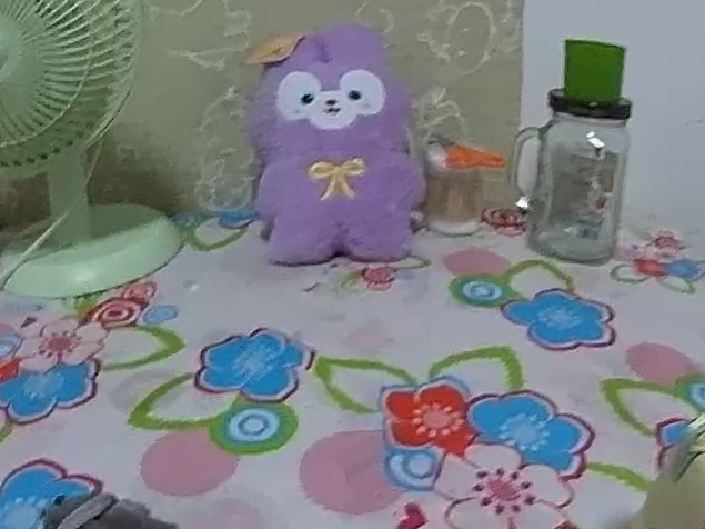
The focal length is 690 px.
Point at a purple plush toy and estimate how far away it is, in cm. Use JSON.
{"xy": [342, 187], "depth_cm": 53.7}
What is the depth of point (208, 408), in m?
0.392
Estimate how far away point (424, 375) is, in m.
0.421
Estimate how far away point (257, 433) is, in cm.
37.1
